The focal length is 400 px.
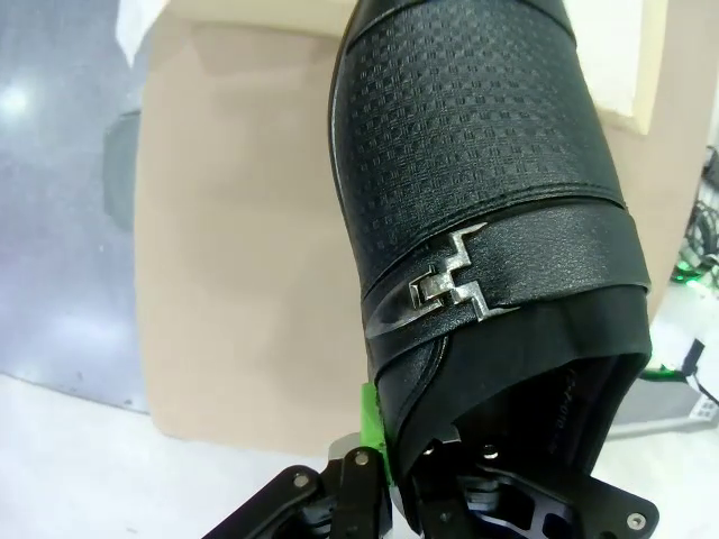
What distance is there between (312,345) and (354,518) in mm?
323

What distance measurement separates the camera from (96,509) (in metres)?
1.61

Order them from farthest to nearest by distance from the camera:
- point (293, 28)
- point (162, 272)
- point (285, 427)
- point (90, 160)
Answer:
point (90, 160) > point (285, 427) > point (162, 272) > point (293, 28)

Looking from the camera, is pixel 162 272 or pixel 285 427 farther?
pixel 285 427

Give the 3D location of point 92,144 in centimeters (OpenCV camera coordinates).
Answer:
(-86.6, -46.3, 101.6)

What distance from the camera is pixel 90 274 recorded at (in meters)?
1.18

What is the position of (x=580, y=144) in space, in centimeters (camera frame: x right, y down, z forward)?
(5.7, -4.0, 9.5)

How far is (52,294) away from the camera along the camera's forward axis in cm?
119.5

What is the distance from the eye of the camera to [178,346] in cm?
38.2

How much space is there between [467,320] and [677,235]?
0.47 meters

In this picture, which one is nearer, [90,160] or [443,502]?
[443,502]

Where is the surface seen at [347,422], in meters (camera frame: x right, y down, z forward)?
(-0.023, 0.149, 0.445)

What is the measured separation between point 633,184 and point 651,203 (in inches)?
1.51

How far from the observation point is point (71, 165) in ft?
3.38

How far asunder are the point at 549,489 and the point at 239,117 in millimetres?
326

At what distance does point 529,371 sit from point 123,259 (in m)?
1.39

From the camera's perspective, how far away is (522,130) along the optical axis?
3.62 inches

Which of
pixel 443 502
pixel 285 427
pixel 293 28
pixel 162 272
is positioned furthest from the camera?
pixel 285 427

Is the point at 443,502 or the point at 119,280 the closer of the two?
the point at 443,502

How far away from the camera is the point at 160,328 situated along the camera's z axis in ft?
1.22

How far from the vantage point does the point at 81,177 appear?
3.451 ft

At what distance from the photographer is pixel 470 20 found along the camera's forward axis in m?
0.10

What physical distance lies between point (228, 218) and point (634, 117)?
0.39 meters
